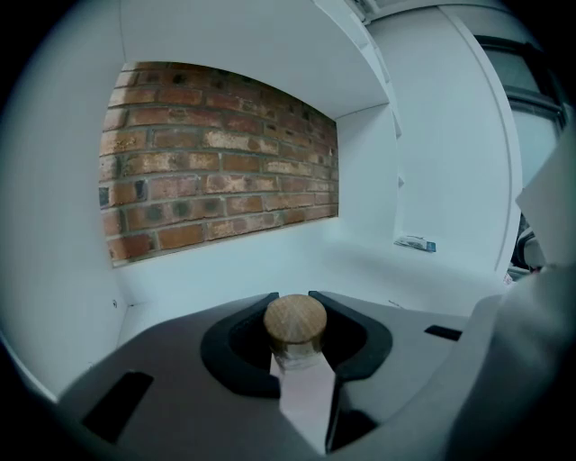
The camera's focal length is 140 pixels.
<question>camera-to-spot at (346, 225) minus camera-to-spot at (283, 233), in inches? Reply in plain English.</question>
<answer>Roughly 5.0 in.</answer>
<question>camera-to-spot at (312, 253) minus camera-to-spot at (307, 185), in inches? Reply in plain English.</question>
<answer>Roughly -4.1 in.</answer>
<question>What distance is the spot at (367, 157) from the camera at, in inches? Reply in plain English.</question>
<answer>Depth: 16.2 in.</answer>
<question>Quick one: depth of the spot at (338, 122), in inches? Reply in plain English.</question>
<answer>Maybe 17.8 in.</answer>
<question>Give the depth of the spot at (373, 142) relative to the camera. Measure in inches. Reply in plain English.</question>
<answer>Estimated at 15.0 in.</answer>
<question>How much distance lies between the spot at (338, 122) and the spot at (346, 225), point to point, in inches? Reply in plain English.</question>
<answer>About 17.0 in, straight-line.</answer>
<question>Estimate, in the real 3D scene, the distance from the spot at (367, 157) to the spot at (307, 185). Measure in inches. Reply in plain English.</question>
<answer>Looks like 9.7 in.</answer>
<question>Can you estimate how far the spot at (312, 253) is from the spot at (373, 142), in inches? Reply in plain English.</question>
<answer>Looks like 17.2 in.</answer>
